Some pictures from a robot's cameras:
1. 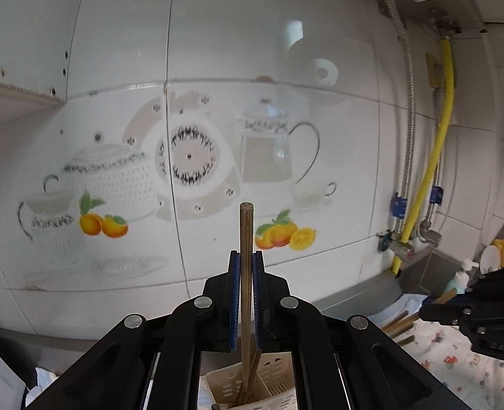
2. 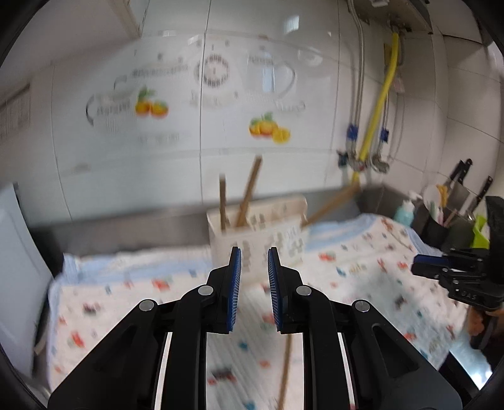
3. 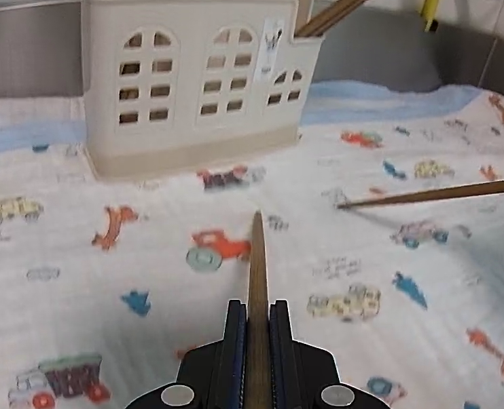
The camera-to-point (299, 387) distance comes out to 8 centimetres.
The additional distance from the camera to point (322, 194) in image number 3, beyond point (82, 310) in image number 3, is 12 centimetres.
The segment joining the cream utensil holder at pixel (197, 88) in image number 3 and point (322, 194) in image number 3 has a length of 13 centimetres.
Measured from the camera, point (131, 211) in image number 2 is 35 centimetres away.
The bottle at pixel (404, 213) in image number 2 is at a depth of 49 centimetres.
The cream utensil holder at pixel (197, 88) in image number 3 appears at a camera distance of 29 centimetres.
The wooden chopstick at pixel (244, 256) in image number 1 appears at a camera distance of 11 centimetres.
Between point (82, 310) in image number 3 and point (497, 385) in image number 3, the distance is 26 centimetres.
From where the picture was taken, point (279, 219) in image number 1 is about 31 centimetres away.
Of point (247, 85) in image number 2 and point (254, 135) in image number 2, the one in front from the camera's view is point (247, 85) in image number 2.
